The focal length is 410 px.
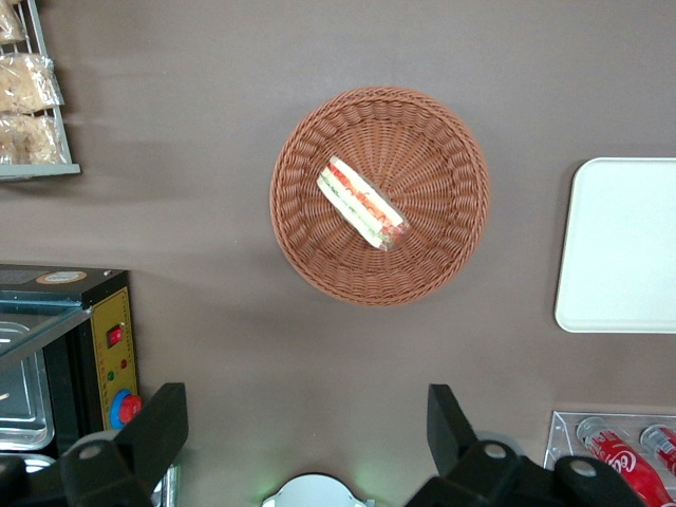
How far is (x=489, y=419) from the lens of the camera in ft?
2.253

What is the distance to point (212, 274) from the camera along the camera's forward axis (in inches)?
25.06

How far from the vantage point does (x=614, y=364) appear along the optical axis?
0.657m

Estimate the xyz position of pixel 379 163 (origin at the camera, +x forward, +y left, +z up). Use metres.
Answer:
(0.568, -0.054, 0.133)

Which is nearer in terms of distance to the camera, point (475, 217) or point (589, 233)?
point (475, 217)

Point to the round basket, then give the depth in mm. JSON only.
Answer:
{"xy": [305, 254], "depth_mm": 589}

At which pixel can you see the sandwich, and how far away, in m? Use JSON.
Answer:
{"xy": [363, 202], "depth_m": 0.508}

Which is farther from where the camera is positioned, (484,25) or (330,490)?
(330,490)

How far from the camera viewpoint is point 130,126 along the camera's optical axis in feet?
1.921

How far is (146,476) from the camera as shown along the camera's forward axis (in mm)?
117

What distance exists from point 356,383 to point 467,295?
9.10 inches

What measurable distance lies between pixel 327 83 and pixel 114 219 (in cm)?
37.7

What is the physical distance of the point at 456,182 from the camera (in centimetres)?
57.5

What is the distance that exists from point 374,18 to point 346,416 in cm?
60.7

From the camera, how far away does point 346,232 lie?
0.603 metres

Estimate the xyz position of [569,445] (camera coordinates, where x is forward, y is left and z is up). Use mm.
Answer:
(677, -381, -310)

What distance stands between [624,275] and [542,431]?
0.956 ft

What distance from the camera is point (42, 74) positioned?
544 mm

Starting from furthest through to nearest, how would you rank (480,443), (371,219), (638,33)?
(638,33) > (371,219) > (480,443)
